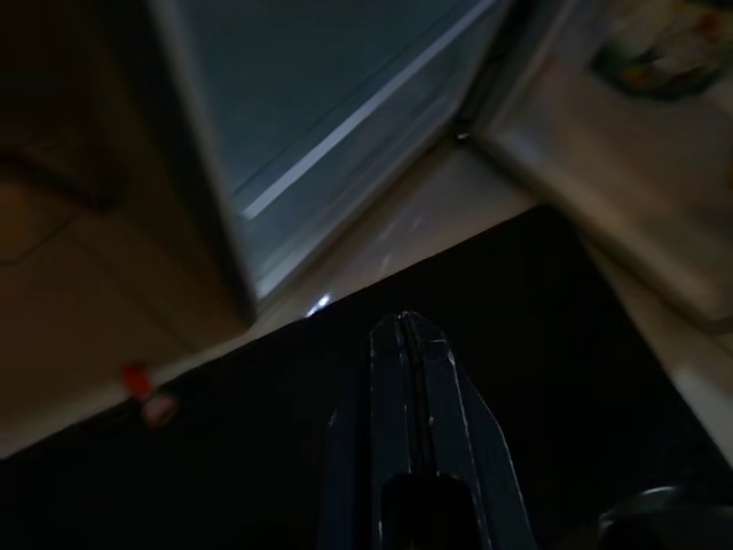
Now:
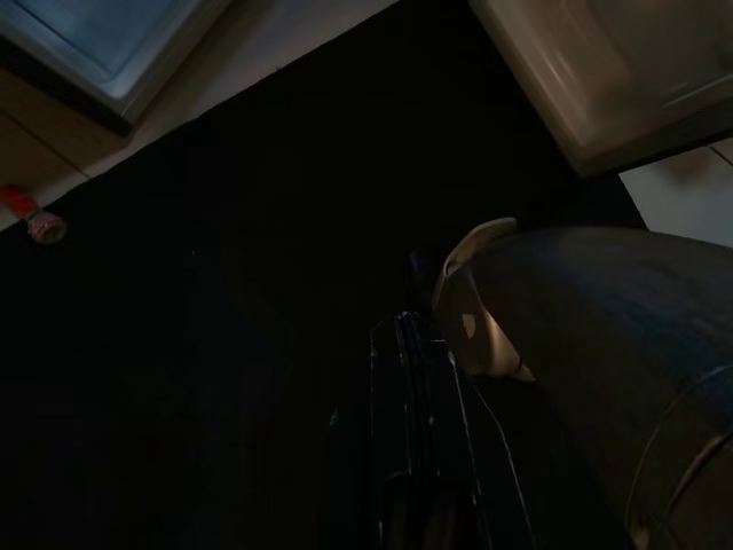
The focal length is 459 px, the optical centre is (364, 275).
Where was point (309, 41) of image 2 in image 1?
[410, 251]
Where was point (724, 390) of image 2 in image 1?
out of view
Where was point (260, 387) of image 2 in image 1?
out of view
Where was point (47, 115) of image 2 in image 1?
[175, 301]
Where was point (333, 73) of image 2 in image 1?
[430, 278]
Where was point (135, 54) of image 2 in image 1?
[281, 260]
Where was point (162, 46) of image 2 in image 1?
[303, 254]
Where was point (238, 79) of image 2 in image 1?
[350, 279]
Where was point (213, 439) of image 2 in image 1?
out of view
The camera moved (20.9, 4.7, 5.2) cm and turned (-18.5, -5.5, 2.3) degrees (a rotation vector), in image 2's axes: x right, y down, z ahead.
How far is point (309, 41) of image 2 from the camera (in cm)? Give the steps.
In image 1: (410, 251)
Lens distortion: small
With the camera's turn undone = (410, 251) rotated by (18.5, 5.5, -2.3) degrees = (456, 90)
Shift in x = 456 - 309 = 147 px
Pixels from centre = 456 - 364 = 92 px
Depth = (focal length * move right - pixels from centre * move ahead) / shift = (459 * 20.9 - 92 * 5.2) / 147 = (9593.1 - 478.4) / 147 = 9114.7 / 147 = 62.0 cm
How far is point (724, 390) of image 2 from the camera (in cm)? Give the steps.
In image 1: out of view, so can't triangulate
Depth by eye ≈ 10.2 cm
